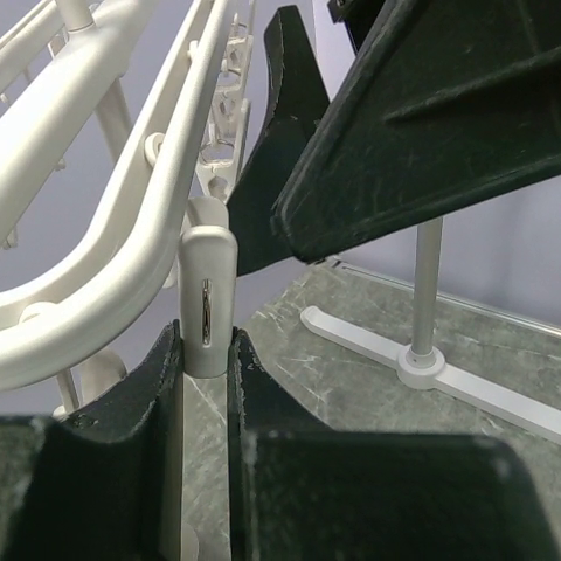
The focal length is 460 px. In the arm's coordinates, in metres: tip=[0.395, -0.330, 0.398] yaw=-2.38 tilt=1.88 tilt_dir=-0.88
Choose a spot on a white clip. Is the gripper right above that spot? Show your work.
White clip: at (206, 286)
Where the gripper would land: (211, 337)
Gap right in the picture ≈ 0.007 m
Gap up in the picture ≈ -0.019 m, after correcting for the viewing angle (in raw pixels, the point is above the landing spot)
Picture right, in the arm's axes = (cos(yaw), sin(yaw)) = (cos(-2.38), sin(-2.38)) = (-0.724, -0.690)
Picture up, in the arm's axes = (-sin(yaw), cos(yaw)) = (0.690, -0.724)
Move = gap right · picture right + gap up · picture up = 0.007 · (-0.724, -0.690) + (-0.019) · (0.690, -0.724) = (-0.018, 0.009) m
Target = tip + move = (0.395, -0.330) + (-0.018, 0.009) = (0.377, -0.321) m
Length of the move = √((-0.018)² + 0.009²) = 0.02012 m
Lined up (within 0.02 m)? 0.02012 ≥ 0.02, so no
